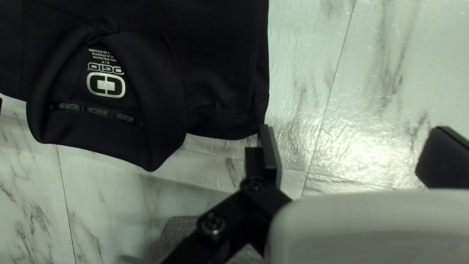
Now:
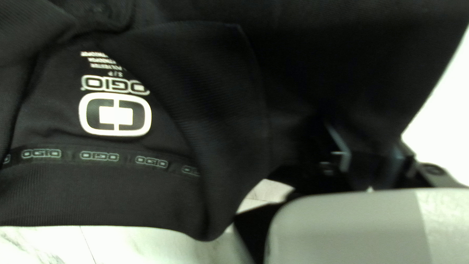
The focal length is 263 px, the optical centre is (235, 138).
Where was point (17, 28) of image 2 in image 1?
[51, 25]
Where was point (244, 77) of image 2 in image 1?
[164, 56]
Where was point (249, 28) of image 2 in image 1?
[166, 32]
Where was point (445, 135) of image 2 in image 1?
[281, 100]
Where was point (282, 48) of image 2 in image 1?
[181, 42]
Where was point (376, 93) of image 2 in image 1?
[228, 66]
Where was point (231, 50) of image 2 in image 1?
[157, 42]
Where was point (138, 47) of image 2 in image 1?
[111, 38]
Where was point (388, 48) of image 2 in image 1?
[227, 42]
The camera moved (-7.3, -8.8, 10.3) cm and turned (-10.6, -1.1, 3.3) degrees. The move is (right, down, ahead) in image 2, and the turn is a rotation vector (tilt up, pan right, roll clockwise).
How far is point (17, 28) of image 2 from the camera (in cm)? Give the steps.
Same point in image 1: (51, 25)
Lens distortion: small
Corrected for the turn = (51, 25) rotated by (10.6, 1.1, -3.3) degrees = (32, -24)
Shift in y = -24 − 28 = -52 px
Pixels from centre = -24 − 138 = -162 px
Depth = (focal length × move down − pixels from centre × move ahead) ÷ shift = (263 × (-8.8) − (-162) × 10.3) ÷ (-52) = (-2314.4 − (-1668.6)) ÷ (-52) = -645.8 ÷ (-52) = 12.4 cm
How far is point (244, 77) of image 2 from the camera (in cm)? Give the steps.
Same point in image 1: (164, 56)
Lens distortion: small
Corrected for the turn = (164, 56) rotated by (10.6, 1.1, -3.3) degrees = (158, 4)
Shift in x = 158 − 244 = -86 px
Pixels from centre = 158 − 235 = -77 px
Depth = (focal length × move right − pixels from centre × move ahead) ÷ shift = (263 × (-7.3) − (-77) × 10.3) ÷ (-86) = (-1919.9 − (-793.1)) ÷ (-86) = -1126.8 ÷ (-86) = 13.1 cm
